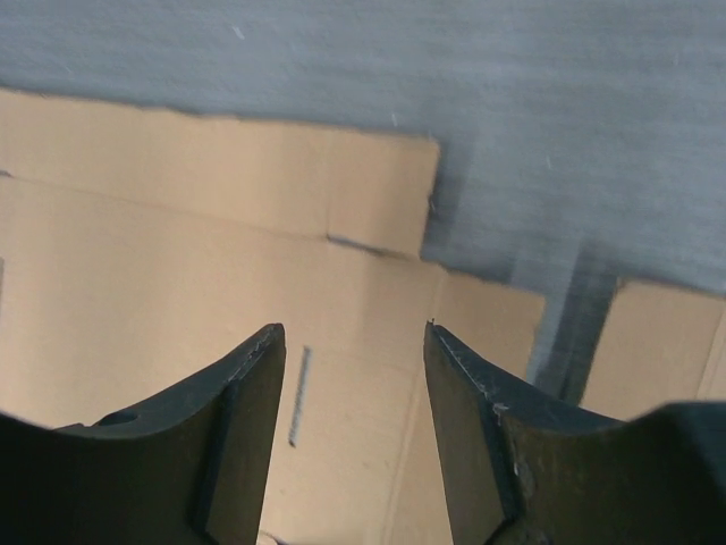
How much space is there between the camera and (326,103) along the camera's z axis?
238 mm

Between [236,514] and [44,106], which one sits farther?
[44,106]

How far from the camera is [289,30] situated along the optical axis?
0.794 ft

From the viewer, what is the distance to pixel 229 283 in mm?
263

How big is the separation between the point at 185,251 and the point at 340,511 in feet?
0.580

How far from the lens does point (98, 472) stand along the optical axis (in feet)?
0.161

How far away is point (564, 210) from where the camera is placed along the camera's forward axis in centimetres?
20.4

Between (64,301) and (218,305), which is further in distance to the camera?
(64,301)

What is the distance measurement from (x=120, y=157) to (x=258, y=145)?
0.101m

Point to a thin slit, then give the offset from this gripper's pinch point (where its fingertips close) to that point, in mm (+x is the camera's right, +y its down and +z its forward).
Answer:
(300, 395), offset (-30, 49, 102)

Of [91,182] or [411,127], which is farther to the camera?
[91,182]

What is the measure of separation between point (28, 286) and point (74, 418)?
10.0cm

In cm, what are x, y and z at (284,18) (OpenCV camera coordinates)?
(-4.0, -14.2, 24.3)

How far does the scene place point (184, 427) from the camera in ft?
0.218

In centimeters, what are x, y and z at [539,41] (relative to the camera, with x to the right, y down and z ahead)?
(8.4, -10.9, 20.3)

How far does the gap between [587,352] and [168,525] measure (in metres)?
0.194

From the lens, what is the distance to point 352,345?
24.1 centimetres

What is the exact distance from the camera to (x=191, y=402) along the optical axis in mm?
82
